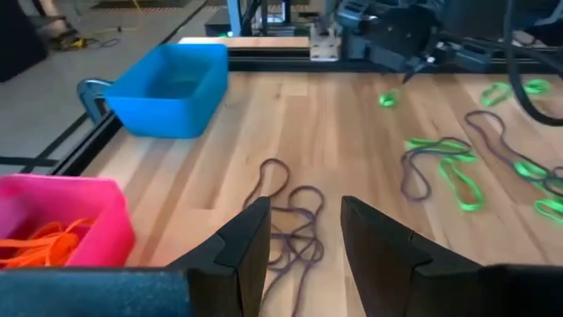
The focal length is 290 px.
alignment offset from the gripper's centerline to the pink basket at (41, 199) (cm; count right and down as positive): -24.4, 7.3
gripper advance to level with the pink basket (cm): 14.6
